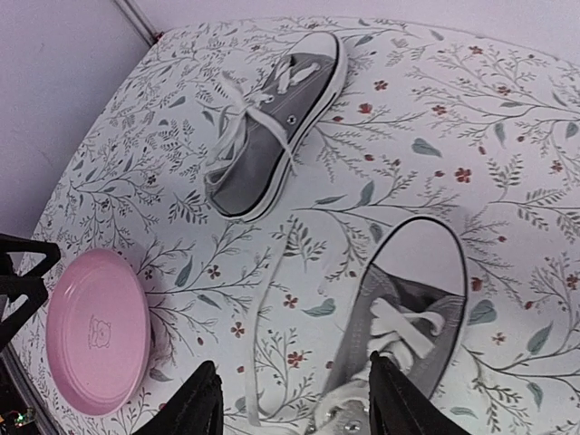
With fake shallow focus locked on the nearest part of the scene, which of the shoe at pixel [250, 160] or the grey sneaker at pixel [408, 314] would look softer?
the shoe
A gripper sweeps horizontally across the image from the right edge to the left edge. Which does it pass first, the grey sneaker or the shoe?
the grey sneaker
Counting pixel columns from the left edge, does the shoe sit in a lower-numbered column than the grey sneaker?
yes
If this were one lens of a stereo pair, which would show the smaller disparity between left and right images: the shoe or the grey sneaker?
the shoe
